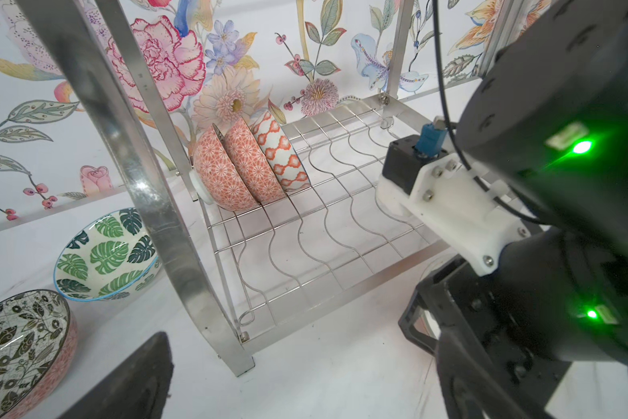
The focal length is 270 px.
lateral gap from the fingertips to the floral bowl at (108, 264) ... 26 centimetres left
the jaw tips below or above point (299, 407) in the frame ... above
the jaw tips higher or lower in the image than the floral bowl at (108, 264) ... lower
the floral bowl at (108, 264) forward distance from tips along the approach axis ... 21 centimetres
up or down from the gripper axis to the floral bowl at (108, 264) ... down
